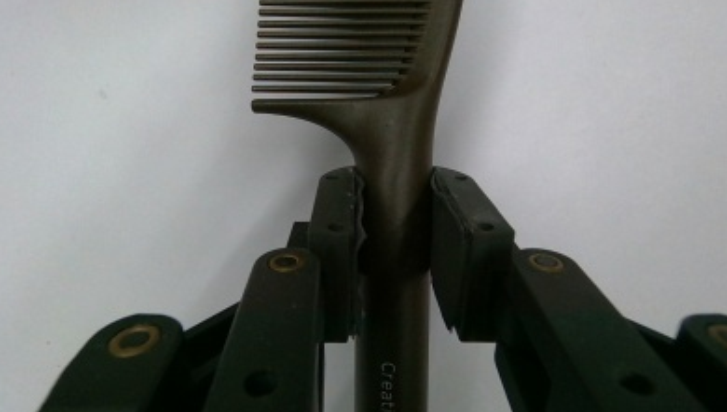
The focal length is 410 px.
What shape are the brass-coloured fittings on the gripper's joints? They are round, like small rings.
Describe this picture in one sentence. A black two-fingered gripper is holding a dark brown comb by its handle against a plain, pale background.
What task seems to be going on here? Gripping a comb
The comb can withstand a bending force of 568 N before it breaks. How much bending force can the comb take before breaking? 568 N
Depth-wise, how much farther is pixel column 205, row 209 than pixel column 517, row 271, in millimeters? 64
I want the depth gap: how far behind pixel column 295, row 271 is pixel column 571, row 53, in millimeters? 67
